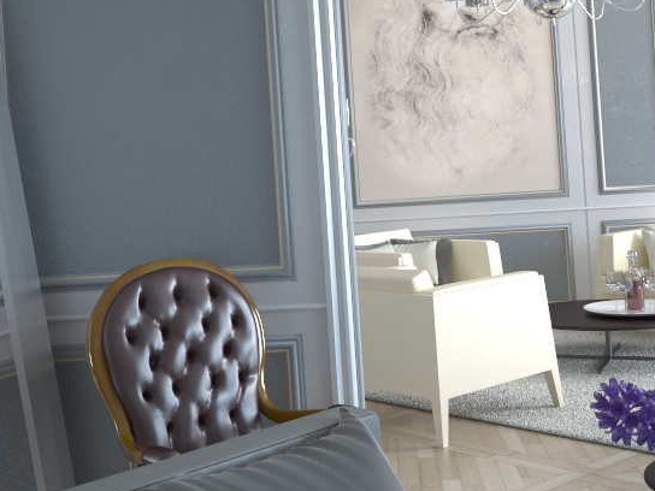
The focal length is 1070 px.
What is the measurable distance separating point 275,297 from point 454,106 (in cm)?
378

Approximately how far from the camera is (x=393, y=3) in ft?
21.2

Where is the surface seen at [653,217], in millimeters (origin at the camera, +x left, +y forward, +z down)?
(-1931, 6498, -176)

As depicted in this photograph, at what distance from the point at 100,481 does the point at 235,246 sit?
1.61 metres

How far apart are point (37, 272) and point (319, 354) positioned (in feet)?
2.62

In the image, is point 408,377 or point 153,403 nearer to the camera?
point 153,403

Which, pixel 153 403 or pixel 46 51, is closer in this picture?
pixel 153 403

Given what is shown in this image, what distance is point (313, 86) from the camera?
289 cm

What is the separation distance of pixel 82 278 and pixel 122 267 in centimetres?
12

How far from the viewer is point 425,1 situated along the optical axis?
21.1 ft

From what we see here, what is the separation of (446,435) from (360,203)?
2.77 m

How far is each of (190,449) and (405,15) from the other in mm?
4334

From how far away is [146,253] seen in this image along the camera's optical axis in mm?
2961

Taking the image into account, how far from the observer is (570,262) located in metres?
6.53

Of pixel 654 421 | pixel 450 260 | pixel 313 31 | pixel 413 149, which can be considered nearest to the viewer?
pixel 654 421

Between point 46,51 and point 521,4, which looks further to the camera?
point 521,4

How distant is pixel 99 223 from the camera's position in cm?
296

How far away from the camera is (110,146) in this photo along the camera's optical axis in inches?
116

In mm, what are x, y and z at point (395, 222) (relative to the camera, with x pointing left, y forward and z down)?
(-412, 6567, -146)

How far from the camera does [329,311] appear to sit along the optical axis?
294 cm

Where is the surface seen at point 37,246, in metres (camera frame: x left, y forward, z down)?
(0.82, 2.97, 0.00)

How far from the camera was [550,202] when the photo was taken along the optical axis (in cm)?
651

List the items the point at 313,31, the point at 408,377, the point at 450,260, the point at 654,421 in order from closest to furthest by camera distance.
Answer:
the point at 654,421 → the point at 313,31 → the point at 408,377 → the point at 450,260
